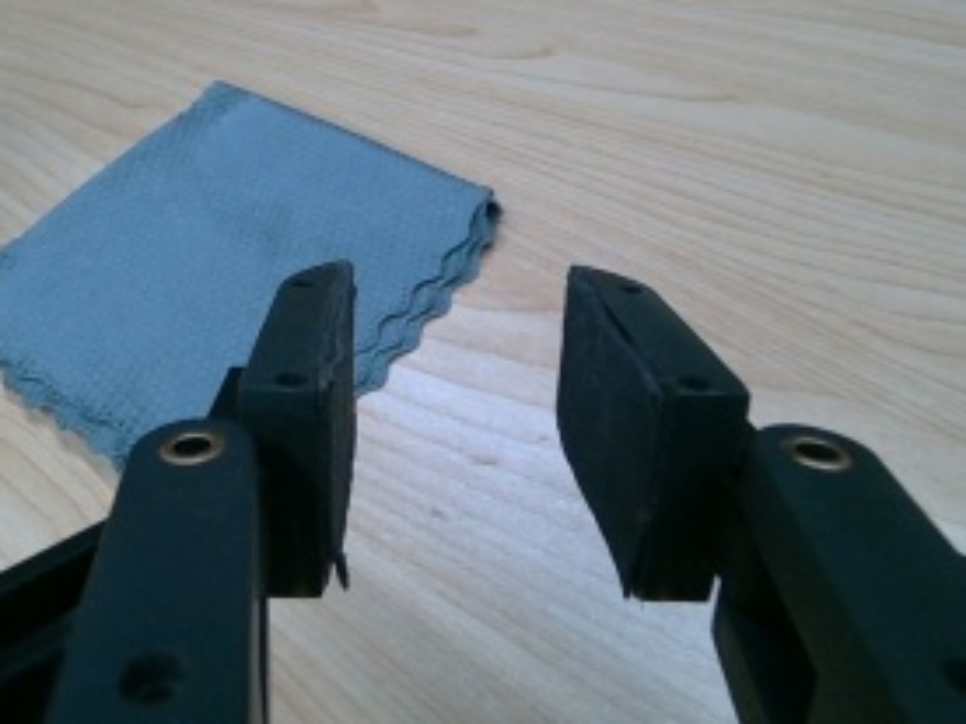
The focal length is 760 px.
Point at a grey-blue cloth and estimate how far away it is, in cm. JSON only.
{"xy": [113, 306], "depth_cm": 21.4}
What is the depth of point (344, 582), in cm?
15.1
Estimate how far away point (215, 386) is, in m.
0.190
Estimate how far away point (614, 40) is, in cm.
27.2
